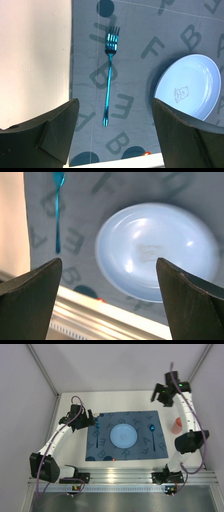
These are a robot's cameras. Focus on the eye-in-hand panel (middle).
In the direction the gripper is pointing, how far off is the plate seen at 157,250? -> 9.9 cm forward.
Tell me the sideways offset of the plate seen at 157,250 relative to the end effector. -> It comes to 8.4 cm to the right.
